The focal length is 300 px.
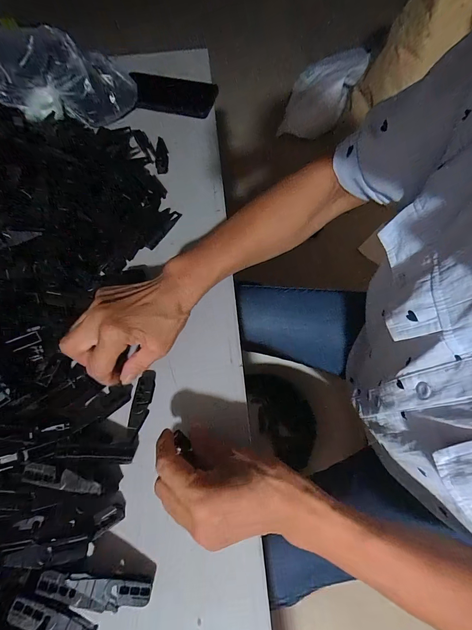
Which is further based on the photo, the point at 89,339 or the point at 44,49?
the point at 44,49

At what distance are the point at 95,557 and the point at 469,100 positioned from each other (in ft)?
1.467

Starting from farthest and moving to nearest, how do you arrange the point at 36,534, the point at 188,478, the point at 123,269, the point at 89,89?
1. the point at 89,89
2. the point at 123,269
3. the point at 36,534
4. the point at 188,478

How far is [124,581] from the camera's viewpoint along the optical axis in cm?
23.1

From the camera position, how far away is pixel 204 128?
491 millimetres

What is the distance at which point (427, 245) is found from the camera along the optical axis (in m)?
0.244

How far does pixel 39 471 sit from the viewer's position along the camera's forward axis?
244 mm

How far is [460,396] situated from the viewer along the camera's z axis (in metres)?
0.217

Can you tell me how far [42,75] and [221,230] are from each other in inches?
13.96

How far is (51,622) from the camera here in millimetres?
217

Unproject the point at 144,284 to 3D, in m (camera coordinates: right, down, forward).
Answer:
(-0.090, -0.029, 0.289)

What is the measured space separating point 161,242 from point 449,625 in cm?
44.3

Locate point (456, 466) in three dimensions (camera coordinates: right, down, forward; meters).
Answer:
(0.152, 0.105, 0.209)

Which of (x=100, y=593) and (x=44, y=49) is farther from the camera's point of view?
(x=44, y=49)

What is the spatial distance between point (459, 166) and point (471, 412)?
170 millimetres

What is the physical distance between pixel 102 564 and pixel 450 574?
0.272 metres

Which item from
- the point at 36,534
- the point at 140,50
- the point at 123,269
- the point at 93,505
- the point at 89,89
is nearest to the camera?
the point at 36,534

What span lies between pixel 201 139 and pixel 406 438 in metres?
0.497

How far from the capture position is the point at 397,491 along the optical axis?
1.211ft

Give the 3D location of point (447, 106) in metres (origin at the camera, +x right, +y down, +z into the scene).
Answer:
(0.147, -0.144, 0.217)

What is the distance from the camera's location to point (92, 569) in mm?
243

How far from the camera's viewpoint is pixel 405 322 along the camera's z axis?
0.806 ft
